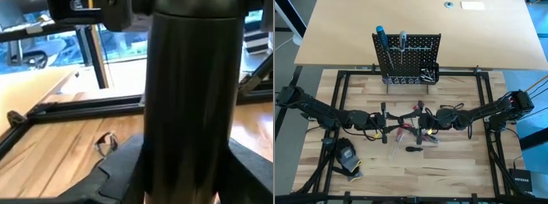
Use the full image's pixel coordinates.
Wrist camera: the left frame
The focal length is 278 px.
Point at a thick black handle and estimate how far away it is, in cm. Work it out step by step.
Pixel: (193, 98)
Opposite edges: (145, 104), (232, 111)
Apparent span = sqrt((232 - 145)^2 + (111 - 104)^2) = 87 px
True span ≈ 2.7 cm
Distance from the camera = focal length * true span / apparent span = 278 * 2.7 / 87 = 8.6 cm
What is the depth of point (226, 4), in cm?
7.4
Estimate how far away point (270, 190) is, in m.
0.06
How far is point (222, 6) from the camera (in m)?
0.07
